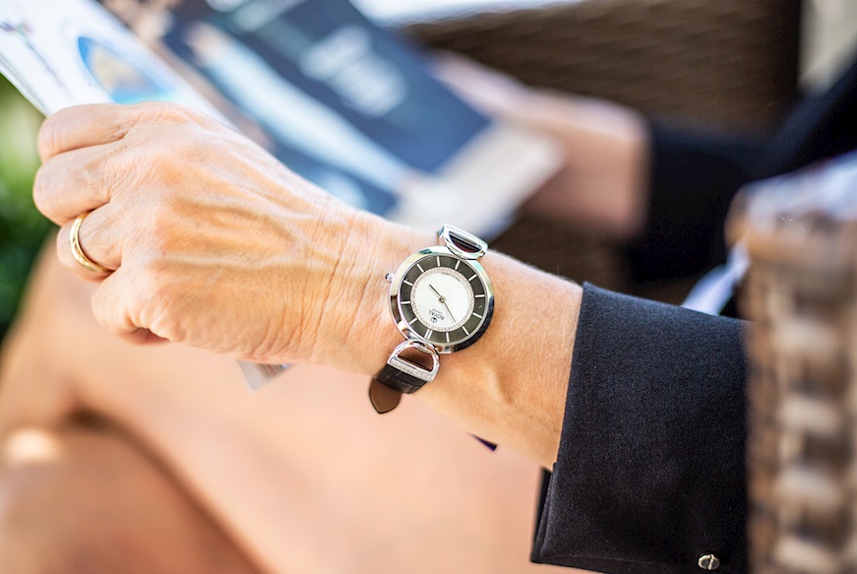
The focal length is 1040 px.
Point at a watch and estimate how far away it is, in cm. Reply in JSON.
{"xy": [434, 312], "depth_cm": 35.0}
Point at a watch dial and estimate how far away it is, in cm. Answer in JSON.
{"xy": [443, 299], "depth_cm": 35.1}
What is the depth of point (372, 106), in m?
0.515
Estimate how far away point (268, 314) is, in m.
0.344
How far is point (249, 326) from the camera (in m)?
0.341
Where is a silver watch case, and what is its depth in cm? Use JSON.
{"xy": [464, 260], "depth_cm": 35.5}
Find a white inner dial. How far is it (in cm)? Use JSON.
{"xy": [442, 298], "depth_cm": 35.1}
